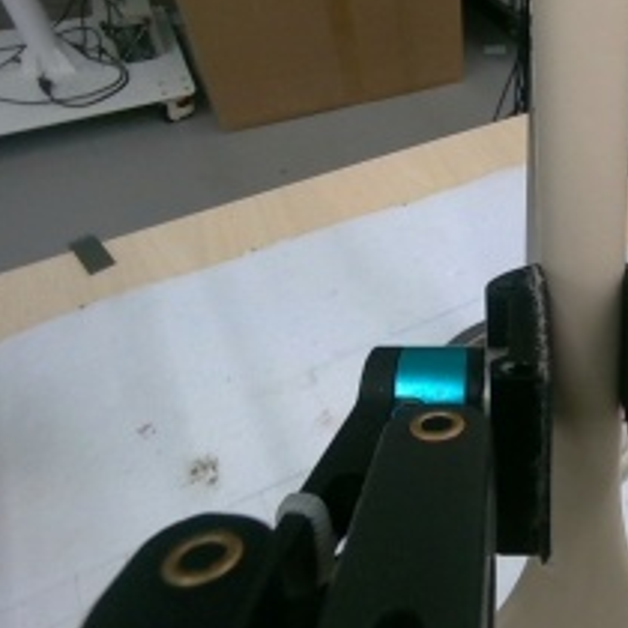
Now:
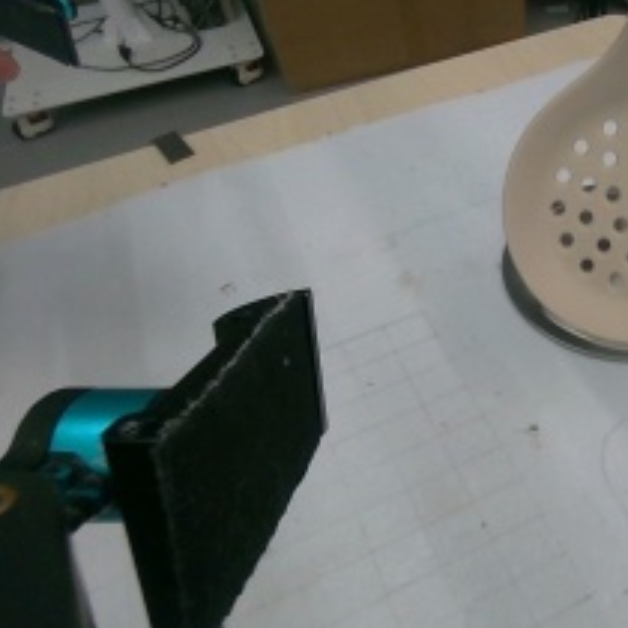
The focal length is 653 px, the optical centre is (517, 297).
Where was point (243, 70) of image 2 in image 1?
[174, 106]
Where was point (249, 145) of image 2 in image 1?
[173, 254]
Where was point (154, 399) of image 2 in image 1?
on the gripper
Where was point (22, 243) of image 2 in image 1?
out of view
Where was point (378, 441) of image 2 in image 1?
hidden
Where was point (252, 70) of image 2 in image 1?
[183, 106]
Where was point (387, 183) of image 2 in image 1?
[310, 309]
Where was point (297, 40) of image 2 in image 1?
[231, 79]
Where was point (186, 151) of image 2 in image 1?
[107, 259]
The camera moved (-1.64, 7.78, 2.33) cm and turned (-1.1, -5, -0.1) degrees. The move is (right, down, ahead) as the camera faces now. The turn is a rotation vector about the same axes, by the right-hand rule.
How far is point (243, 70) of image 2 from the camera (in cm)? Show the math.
Match in image 1: (174, 106)
Lens distortion: small
Without the rotation = (174, 106) rotated by (1.1, 5, 0.1) degrees = (242, 100)
Parallax in y = 100 - 70 = 30 px
Pixels from centre = 100 - 297 = -197 px
Depth = (focal length * move down - pixels from centre * move ahead) / parallax = (653 * 7.78 - (-197) * 2.33) / 30 = (5080.34 - (-459.01)) / 30 = 5539.35 / 30 = 184.6 cm
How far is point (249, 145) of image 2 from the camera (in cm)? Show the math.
Match in image 1: (173, 254)
Lens distortion: small
Without the rotation = (173, 254) rotated by (1.1, 5, 0.1) degrees = (242, 243)
Parallax in y = 243 - 145 = 98 px
Pixels from centre = 243 - 297 = -54 px
Depth = (focal length * move down - pixels from centre * move ahead) / parallax = (653 * 7.78 - (-54) * 2.33) / 98 = (5080.34 - (-125.82)) / 98 = 5206.16 / 98 = 53.1 cm
